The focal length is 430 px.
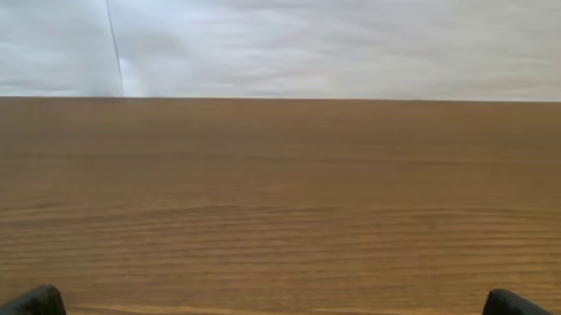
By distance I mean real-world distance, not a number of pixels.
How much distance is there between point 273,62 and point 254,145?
15.2cm

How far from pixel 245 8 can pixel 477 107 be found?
35.6 centimetres

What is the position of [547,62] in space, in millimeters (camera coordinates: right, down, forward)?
(371, -131, 611)

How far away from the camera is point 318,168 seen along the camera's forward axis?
478mm

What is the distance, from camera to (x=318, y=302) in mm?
316

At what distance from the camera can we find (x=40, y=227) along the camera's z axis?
0.383 metres

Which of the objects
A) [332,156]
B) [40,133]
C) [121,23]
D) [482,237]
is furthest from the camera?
[121,23]

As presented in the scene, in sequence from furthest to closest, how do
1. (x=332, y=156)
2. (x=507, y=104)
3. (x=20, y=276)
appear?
(x=507, y=104)
(x=332, y=156)
(x=20, y=276)

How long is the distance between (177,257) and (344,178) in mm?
198

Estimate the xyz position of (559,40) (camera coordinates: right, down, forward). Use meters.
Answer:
(0.376, -0.158, 0.594)

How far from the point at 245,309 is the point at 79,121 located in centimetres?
38.9

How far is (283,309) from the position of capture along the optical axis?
310 millimetres

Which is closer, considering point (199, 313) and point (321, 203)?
point (199, 313)

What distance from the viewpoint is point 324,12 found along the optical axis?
0.577m

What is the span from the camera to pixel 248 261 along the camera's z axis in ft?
1.153

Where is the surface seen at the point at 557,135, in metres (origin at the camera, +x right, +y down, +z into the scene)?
(0.353, -0.028, 0.556)

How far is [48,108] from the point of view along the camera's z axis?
23.83 inches

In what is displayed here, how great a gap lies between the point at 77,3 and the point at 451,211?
0.528m

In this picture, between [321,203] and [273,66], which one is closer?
[321,203]

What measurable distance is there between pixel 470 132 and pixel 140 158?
0.412m

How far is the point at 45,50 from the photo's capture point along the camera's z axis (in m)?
0.607

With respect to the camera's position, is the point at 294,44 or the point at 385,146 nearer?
the point at 385,146

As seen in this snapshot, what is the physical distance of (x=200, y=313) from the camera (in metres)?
0.305
